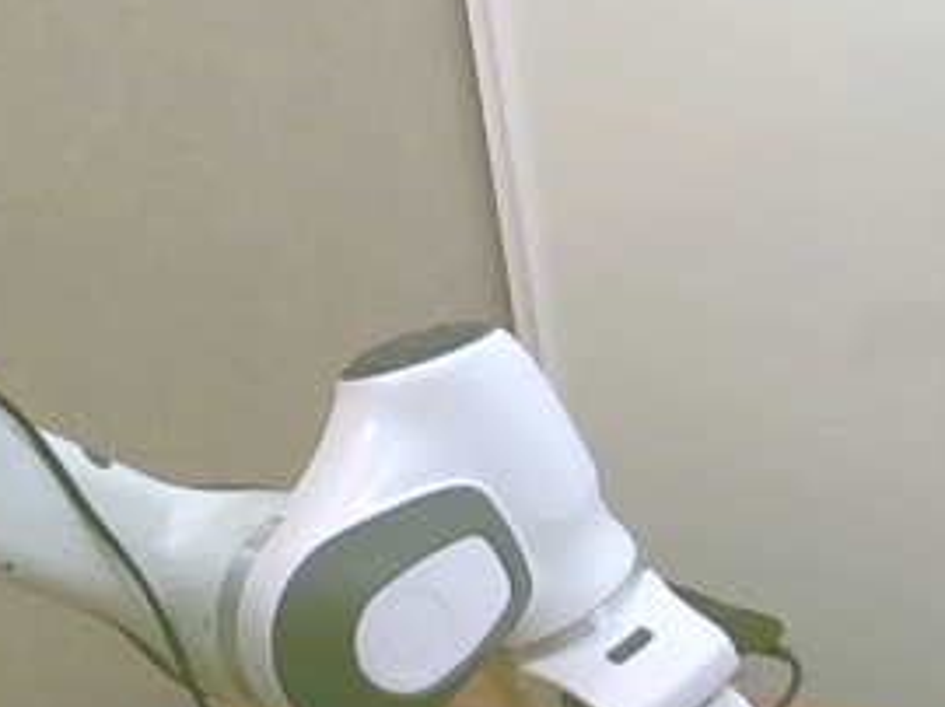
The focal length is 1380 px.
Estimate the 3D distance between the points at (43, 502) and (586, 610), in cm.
22.2
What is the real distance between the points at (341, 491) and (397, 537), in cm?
3.1
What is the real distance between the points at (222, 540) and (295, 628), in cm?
8.0
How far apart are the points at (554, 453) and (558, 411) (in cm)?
2.0
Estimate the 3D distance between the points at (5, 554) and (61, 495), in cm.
3.1
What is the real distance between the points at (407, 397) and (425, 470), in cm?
3.0
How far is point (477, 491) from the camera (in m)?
0.539
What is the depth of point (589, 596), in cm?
58.1
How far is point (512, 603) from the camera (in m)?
0.540
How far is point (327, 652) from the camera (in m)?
0.500
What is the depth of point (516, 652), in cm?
58.6
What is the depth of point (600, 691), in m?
0.563
